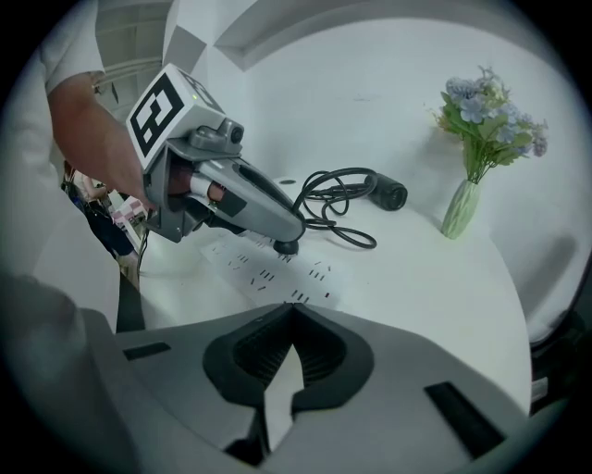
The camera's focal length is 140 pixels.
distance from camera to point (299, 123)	0.470 meters
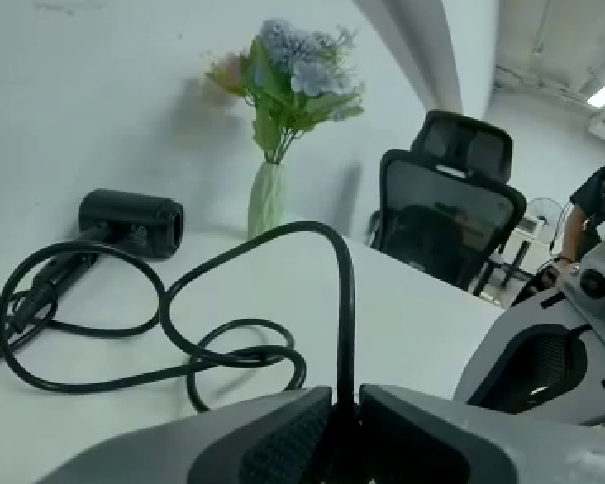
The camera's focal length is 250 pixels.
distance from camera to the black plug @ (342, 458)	0.086 meters
